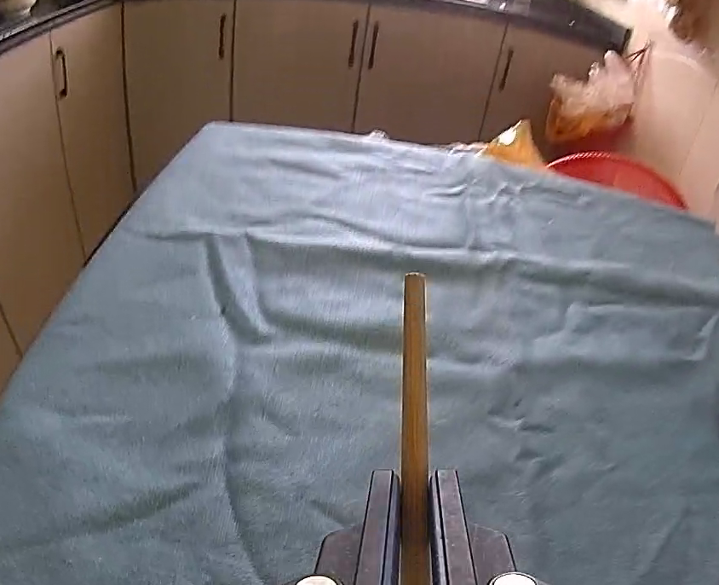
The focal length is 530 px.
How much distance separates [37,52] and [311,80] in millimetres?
756

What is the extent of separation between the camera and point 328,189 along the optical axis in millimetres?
466

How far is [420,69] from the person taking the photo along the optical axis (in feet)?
4.464

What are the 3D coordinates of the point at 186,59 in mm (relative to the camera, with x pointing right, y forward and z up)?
(-517, 1375, 688)

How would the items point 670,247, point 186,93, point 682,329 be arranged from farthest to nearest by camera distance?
point 186,93 > point 670,247 > point 682,329

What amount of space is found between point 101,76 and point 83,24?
191 mm

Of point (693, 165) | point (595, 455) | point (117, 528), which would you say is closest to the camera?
point (117, 528)

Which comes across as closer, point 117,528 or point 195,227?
point 117,528

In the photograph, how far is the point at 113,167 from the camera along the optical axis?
1.492m

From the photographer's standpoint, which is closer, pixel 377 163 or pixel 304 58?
pixel 377 163

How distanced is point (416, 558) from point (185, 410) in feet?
0.636

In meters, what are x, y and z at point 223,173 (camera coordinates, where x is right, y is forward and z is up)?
(-0.128, 0.471, 0.112)

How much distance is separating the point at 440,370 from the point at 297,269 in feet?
0.412

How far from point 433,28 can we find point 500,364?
4.046 feet

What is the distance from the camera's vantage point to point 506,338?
34.1 centimetres

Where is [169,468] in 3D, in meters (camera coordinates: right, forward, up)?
(-0.096, 0.239, -0.085)

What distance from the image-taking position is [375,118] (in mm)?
1464

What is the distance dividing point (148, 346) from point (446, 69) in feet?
4.232

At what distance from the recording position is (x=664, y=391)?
317 mm

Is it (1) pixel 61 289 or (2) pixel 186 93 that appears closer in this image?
(1) pixel 61 289

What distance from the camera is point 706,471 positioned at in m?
0.267

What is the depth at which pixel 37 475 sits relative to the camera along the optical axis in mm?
221

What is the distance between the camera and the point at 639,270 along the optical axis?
1.408 feet
